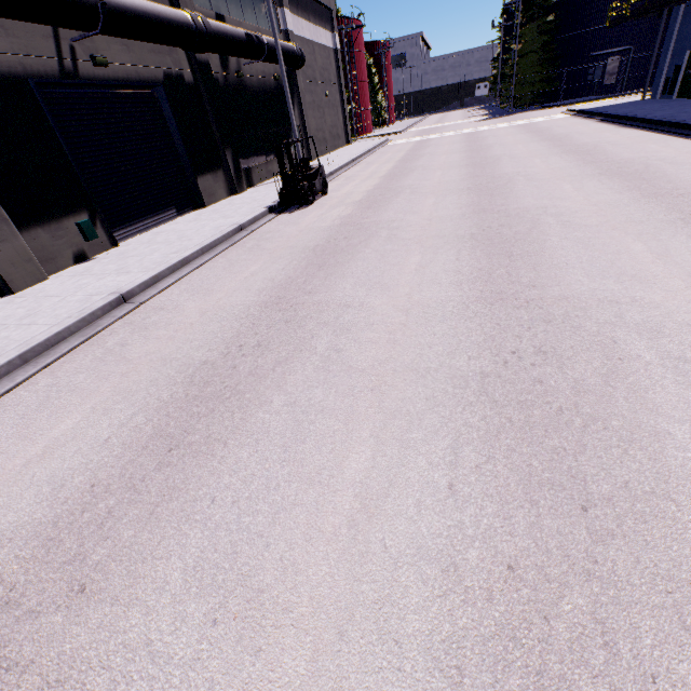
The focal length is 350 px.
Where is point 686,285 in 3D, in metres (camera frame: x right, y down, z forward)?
(4.63, -0.81, 4.70)

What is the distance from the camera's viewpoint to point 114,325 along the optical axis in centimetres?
664

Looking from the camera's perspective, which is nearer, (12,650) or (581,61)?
(12,650)

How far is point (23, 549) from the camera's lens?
295 cm

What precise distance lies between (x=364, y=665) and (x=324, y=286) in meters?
5.52

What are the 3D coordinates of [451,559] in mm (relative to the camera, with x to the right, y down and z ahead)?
(727, 1466, 2363)

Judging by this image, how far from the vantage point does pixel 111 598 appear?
8.20ft

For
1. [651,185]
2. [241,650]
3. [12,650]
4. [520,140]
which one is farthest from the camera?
[520,140]

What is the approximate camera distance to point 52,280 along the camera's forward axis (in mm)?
9148

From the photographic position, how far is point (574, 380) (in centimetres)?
356

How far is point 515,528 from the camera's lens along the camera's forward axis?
8.09 feet

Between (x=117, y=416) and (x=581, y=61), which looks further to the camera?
(x=581, y=61)

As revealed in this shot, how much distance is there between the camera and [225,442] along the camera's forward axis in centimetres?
362

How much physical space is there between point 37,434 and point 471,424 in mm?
5064

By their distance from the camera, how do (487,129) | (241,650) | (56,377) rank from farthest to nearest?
(487,129), (56,377), (241,650)

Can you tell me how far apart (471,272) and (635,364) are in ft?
9.86

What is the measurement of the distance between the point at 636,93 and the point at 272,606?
50.2 metres

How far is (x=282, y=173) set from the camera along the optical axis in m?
12.8

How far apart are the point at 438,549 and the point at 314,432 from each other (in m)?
1.57

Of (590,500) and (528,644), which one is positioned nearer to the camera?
(528,644)

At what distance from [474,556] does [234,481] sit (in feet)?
6.84

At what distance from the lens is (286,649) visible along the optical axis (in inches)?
82.6

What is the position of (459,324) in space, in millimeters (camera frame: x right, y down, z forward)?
(1575, -291, 4777)
